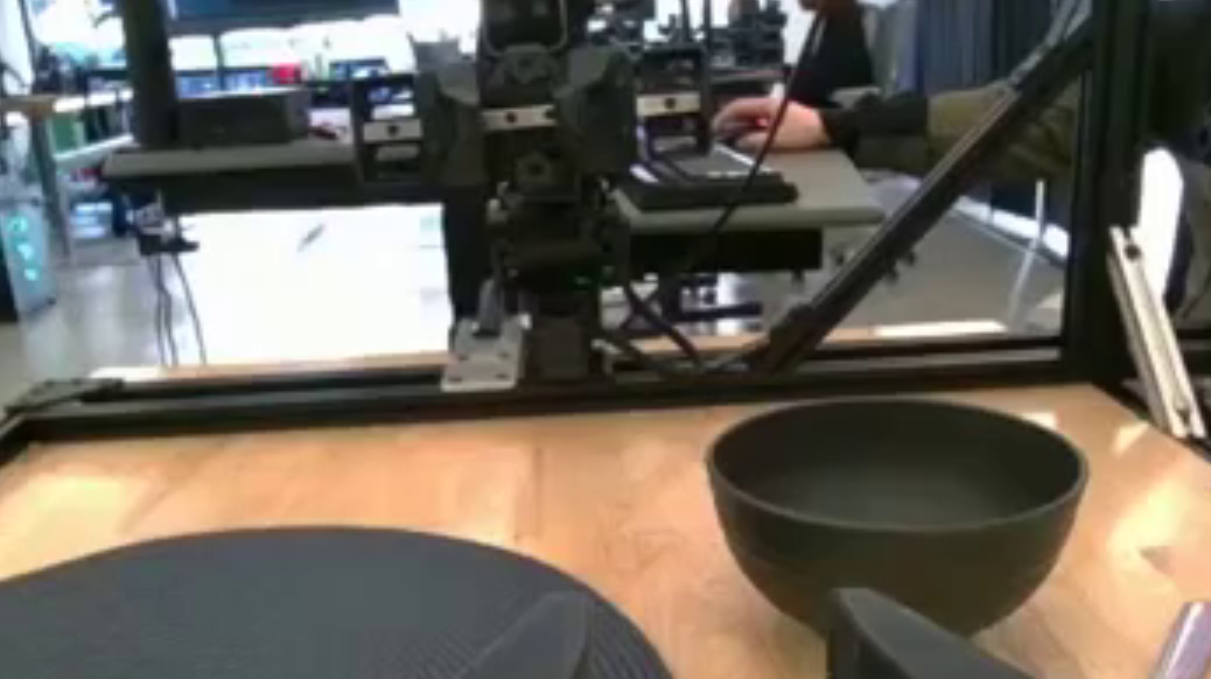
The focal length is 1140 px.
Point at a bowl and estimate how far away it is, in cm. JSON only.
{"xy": [904, 495], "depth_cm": 50.7}
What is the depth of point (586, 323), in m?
0.755
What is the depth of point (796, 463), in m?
0.511
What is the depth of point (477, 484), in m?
0.636
